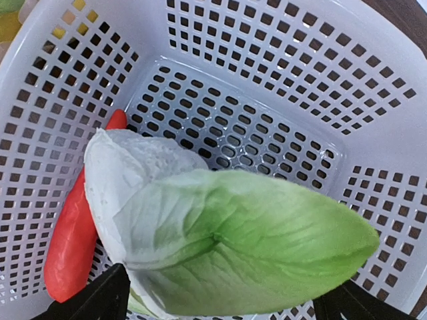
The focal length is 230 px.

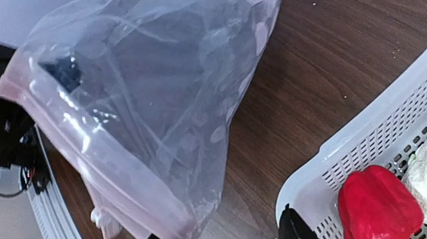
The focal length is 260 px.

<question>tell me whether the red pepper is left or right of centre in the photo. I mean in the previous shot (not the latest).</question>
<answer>left</answer>
